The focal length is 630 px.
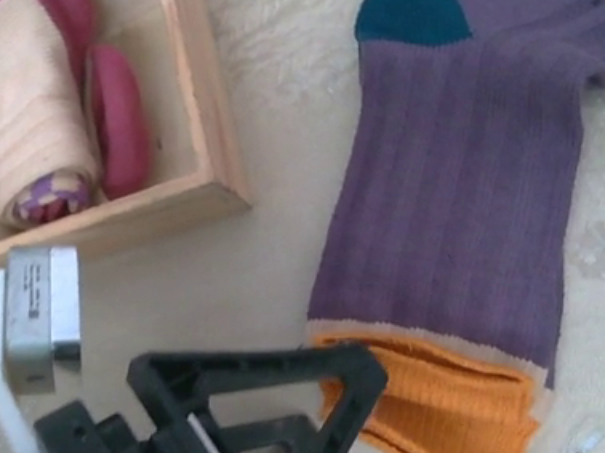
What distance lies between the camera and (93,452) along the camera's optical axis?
14.7 centimetres

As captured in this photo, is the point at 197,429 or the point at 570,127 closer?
the point at 197,429

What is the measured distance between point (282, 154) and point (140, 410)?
0.133 metres

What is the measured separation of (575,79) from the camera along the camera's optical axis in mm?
234

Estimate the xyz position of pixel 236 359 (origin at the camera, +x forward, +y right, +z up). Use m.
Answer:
(0.181, -0.020, -0.039)

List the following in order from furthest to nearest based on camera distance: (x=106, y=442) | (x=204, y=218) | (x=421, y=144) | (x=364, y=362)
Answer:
(x=204, y=218)
(x=421, y=144)
(x=364, y=362)
(x=106, y=442)

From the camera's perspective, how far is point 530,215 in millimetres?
245

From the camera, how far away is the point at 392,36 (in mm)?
260

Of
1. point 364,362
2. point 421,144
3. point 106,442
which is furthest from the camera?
point 421,144

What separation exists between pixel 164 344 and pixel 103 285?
4.4 centimetres

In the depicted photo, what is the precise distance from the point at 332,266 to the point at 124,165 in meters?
0.099

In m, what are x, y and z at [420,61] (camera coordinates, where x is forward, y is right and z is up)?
(0.256, 0.044, 0.063)

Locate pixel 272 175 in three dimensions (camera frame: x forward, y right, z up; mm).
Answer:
(283, -14, 22)

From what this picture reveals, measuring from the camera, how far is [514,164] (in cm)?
24.8

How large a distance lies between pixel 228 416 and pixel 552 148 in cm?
16.7

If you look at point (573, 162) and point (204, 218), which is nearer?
point (573, 162)

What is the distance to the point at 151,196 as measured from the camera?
0.239m

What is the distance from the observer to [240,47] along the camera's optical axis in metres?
0.299

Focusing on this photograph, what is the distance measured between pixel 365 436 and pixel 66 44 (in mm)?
203

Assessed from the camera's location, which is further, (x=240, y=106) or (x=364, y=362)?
(x=240, y=106)

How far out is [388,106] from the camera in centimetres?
26.0

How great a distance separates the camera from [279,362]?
190mm

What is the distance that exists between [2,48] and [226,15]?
10.3cm
